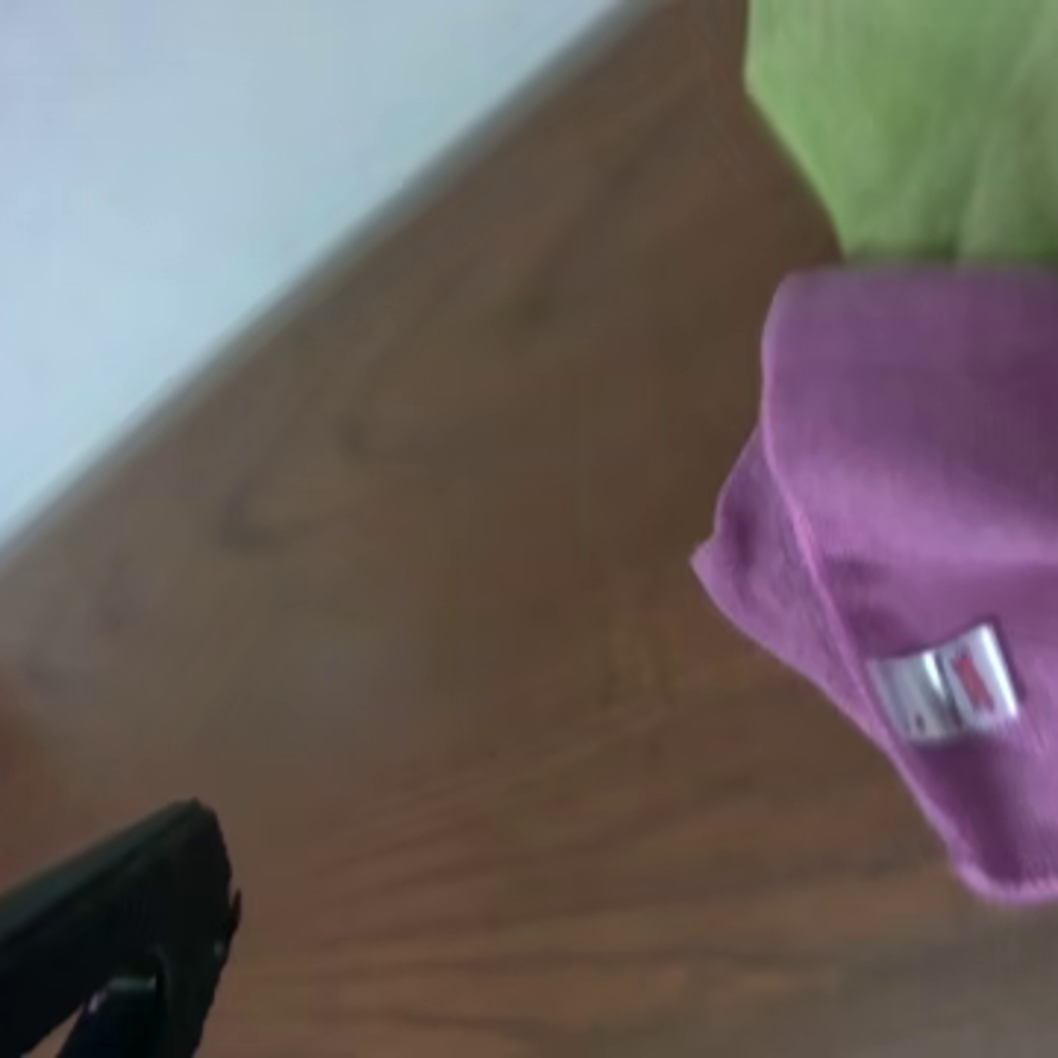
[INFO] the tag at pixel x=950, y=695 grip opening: 2cm
